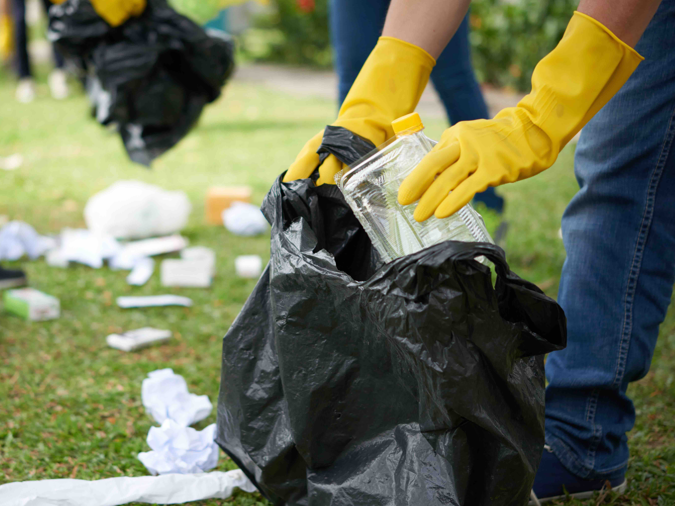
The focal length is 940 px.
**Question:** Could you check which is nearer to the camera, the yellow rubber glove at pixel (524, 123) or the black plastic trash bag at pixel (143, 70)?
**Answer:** The yellow rubber glove

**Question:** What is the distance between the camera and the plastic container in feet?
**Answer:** About 3.9 feet

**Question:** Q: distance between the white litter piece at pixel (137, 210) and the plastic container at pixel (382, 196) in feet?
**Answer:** About 3.7 feet

